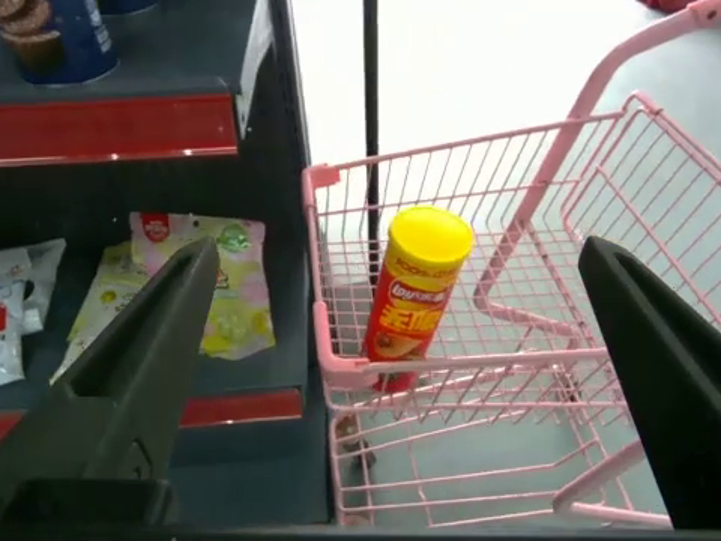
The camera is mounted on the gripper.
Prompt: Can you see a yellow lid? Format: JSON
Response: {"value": true}

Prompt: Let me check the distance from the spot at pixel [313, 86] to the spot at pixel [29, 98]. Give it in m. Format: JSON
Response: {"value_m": 2.06}

